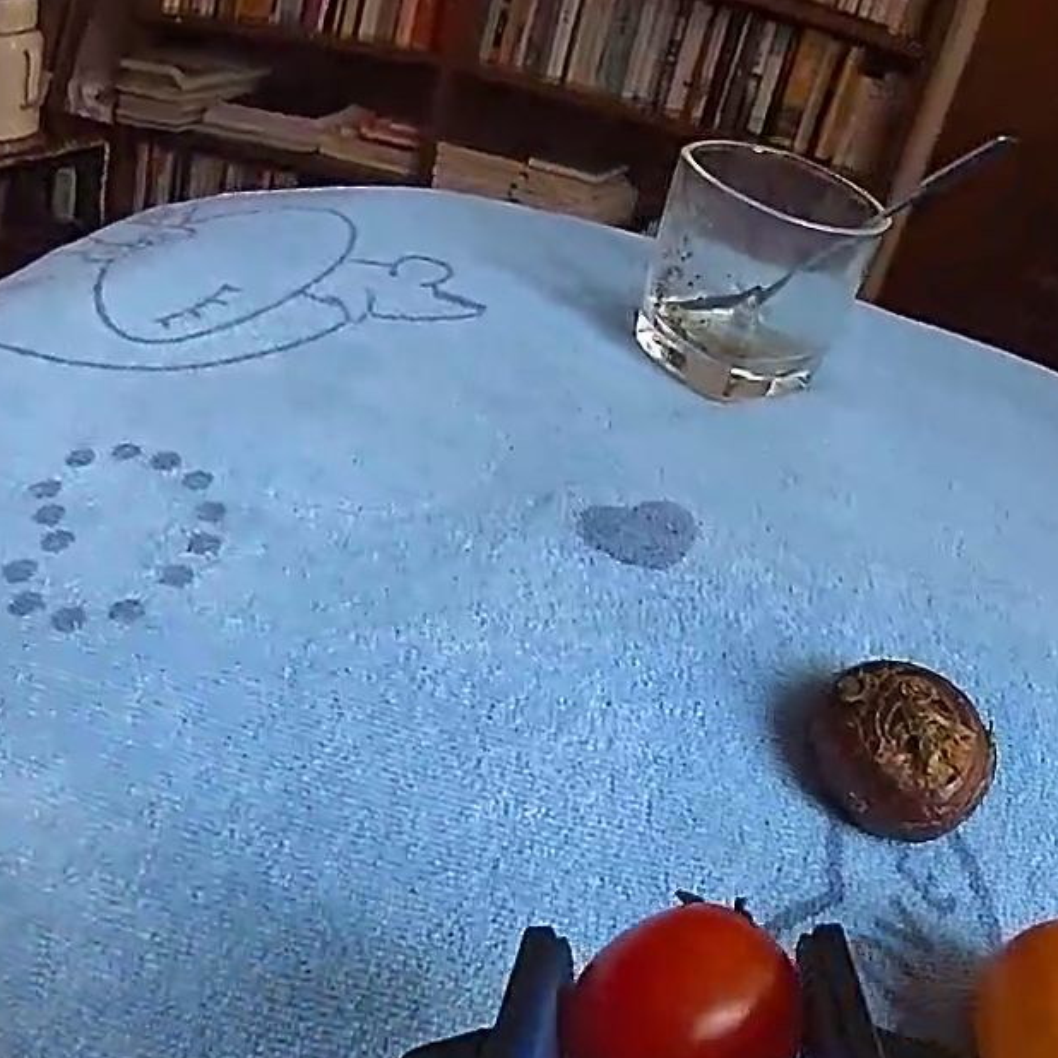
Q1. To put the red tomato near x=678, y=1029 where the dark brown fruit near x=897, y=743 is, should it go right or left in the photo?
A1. right

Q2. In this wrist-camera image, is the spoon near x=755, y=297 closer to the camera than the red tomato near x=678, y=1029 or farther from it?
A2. farther

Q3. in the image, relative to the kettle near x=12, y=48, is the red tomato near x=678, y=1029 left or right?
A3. right

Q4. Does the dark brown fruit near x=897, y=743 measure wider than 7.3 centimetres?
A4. no

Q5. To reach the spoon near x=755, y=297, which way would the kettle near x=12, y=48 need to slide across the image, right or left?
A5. right

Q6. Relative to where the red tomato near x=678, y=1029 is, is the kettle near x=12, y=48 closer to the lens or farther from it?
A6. farther

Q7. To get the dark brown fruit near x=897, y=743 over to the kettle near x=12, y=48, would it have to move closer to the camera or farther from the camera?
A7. farther

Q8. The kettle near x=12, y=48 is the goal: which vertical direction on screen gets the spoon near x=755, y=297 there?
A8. up

